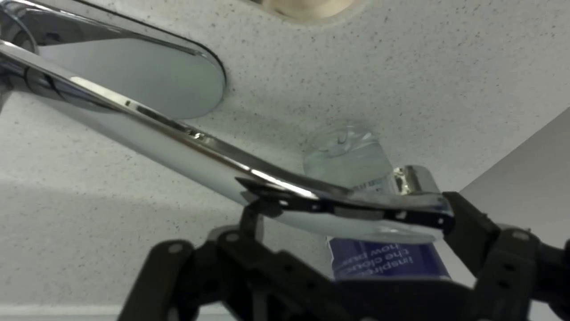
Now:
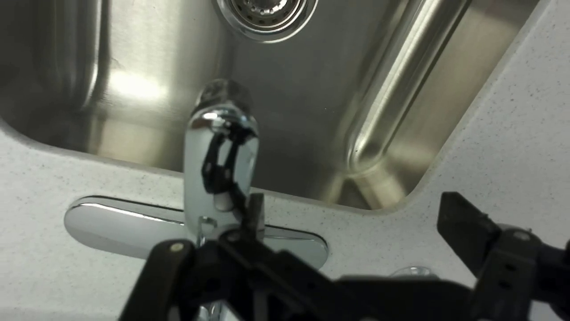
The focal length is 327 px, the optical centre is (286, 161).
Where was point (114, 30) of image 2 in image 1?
out of view
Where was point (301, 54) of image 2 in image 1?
out of view
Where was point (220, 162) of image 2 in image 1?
moved
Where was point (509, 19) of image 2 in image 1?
out of view
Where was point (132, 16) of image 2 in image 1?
out of view
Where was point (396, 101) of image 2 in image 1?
out of view
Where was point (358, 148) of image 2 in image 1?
out of view
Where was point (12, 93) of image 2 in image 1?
out of view
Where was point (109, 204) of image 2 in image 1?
out of view
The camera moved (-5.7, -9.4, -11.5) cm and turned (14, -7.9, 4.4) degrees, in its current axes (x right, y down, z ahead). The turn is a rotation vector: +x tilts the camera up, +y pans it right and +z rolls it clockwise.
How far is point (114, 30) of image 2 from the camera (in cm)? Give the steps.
Match in image 1: out of view, so can't triangulate
Depth ≈ 36.4 cm
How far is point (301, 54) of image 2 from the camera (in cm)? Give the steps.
Match in image 1: out of view, so can't triangulate
Depth ≈ 40.7 cm
